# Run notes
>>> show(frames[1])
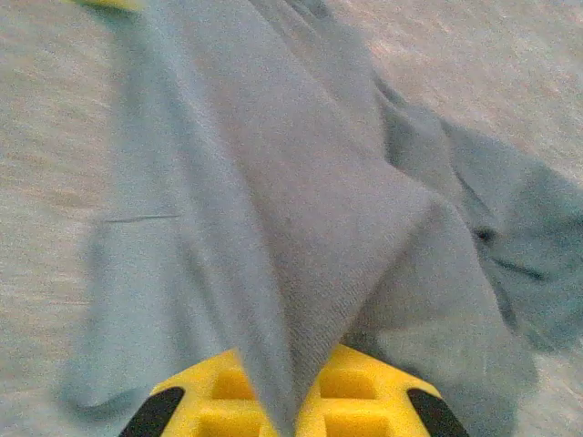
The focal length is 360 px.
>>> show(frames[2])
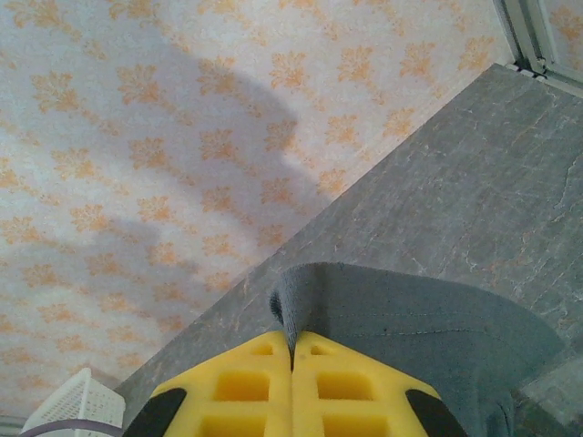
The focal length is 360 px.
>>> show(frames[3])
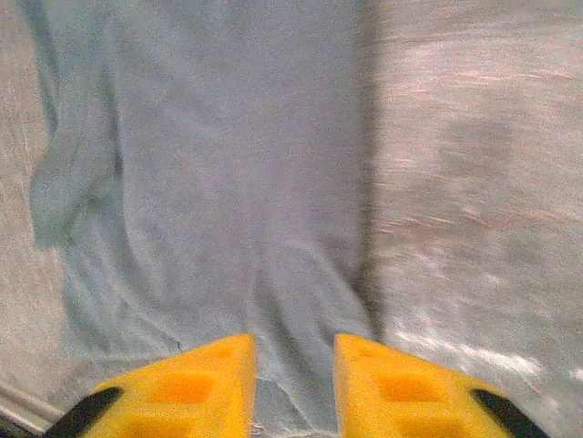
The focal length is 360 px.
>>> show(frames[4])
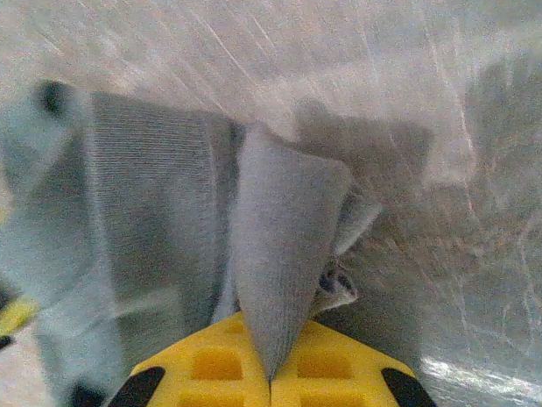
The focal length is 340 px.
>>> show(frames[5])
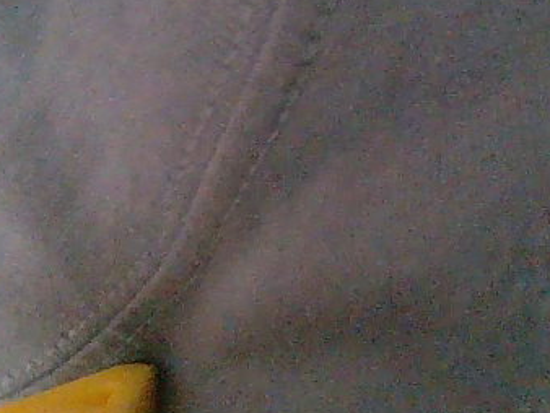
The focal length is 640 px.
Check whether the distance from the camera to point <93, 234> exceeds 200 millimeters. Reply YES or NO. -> NO.
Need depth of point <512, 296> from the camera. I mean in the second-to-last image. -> 89 millimeters.
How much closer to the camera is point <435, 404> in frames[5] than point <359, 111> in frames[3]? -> 100 millimeters.
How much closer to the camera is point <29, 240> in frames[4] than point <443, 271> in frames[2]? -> 339 millimeters.
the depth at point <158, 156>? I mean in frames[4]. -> 101 millimeters.
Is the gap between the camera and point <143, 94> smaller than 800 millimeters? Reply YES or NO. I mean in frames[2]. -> YES.
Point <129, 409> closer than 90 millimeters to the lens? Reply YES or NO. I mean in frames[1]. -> NO.
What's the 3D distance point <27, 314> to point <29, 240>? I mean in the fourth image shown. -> 95 millimeters.
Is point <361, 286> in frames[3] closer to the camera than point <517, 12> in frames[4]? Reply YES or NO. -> NO.
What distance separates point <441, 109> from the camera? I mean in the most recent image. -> 71 millimeters.
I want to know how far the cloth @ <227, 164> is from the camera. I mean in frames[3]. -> 202 millimeters.
